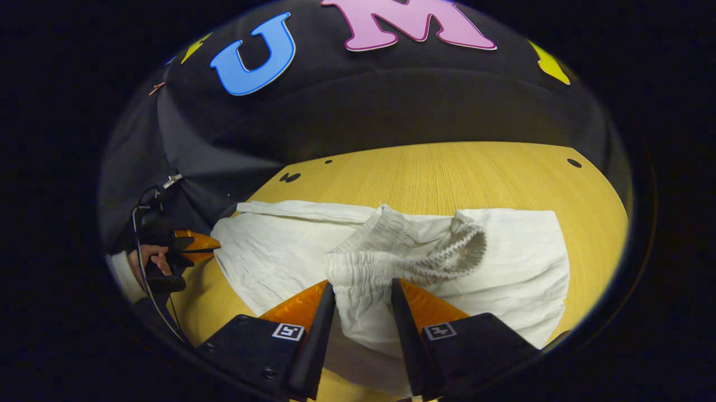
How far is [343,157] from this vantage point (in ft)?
1.744

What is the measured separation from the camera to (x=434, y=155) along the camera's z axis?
398 millimetres

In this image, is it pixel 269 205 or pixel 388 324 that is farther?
pixel 269 205

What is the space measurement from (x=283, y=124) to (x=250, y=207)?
0.996ft

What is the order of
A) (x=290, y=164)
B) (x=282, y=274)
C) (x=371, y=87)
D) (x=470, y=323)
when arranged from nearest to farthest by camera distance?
(x=470, y=323), (x=282, y=274), (x=371, y=87), (x=290, y=164)

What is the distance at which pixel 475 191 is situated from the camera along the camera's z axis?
0.253m

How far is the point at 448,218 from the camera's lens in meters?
0.203

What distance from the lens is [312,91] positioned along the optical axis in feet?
1.223

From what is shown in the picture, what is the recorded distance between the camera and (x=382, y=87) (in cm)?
34.9

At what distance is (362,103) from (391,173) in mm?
232

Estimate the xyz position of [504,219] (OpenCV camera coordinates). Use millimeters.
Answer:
(179, 20, 167)

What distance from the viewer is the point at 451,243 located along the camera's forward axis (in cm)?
17.0

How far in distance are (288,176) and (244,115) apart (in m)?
0.295

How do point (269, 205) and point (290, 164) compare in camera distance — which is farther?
point (290, 164)

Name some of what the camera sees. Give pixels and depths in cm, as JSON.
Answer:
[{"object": "white trousers", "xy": [268, 257], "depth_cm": 23.9}, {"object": "elastic waist", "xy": [414, 254], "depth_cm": 17.8}]

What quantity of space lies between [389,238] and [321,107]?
436 mm

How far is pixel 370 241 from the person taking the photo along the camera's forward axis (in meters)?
0.187

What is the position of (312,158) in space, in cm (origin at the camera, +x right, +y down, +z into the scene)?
(-16.3, -18.7, 58.8)
